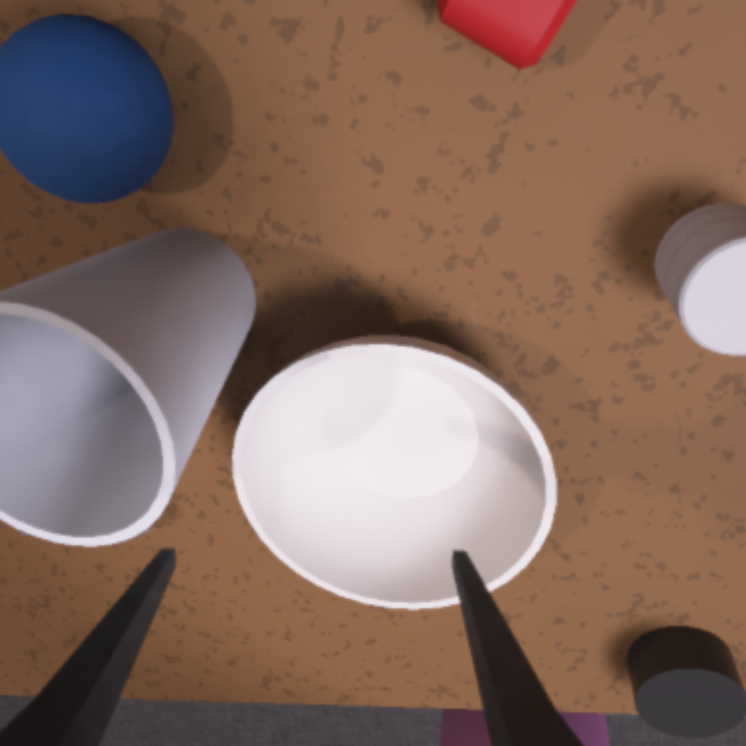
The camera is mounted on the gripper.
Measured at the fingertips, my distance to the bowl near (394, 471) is 12 cm.
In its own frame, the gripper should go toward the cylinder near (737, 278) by 11 cm to the right and 6 cm up.
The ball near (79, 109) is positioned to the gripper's left.
